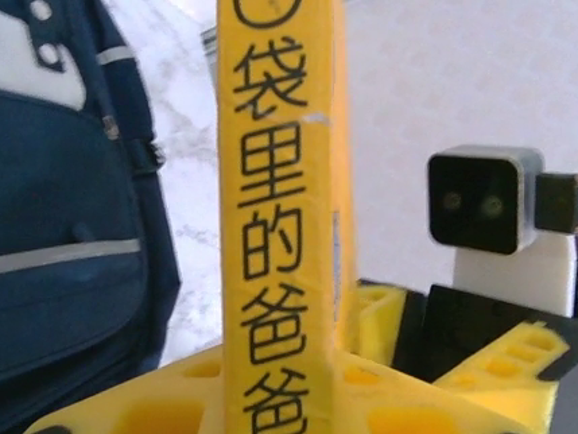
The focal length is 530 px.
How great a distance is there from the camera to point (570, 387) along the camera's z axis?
6.07 inches

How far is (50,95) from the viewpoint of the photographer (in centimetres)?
36.1

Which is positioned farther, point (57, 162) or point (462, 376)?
point (57, 162)

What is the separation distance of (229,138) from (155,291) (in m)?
0.352

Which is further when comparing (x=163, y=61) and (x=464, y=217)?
(x=163, y=61)

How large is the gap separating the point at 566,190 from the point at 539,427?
94 mm

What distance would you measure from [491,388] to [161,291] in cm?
28.6

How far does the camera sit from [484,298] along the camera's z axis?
21.8 centimetres

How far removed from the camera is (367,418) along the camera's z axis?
0.069 m

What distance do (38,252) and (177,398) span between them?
0.858 feet

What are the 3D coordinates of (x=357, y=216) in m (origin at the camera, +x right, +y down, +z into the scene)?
(0.101, -0.001, 0.784)

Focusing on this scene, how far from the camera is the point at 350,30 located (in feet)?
2.618

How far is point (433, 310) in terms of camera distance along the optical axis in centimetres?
23.2

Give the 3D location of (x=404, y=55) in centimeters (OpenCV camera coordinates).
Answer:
(16.9, -23.5, 76.7)

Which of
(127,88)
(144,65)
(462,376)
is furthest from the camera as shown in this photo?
(144,65)

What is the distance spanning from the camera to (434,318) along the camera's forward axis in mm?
231

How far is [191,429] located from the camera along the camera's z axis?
2.79 inches

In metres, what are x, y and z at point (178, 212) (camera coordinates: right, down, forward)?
(-0.128, -0.006, 0.609)

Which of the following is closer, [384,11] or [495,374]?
[495,374]

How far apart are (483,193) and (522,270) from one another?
1.37 inches

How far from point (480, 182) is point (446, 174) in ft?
0.050

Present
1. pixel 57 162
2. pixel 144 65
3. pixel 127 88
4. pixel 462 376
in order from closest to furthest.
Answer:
pixel 462 376
pixel 57 162
pixel 127 88
pixel 144 65

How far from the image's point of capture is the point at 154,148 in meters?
0.455
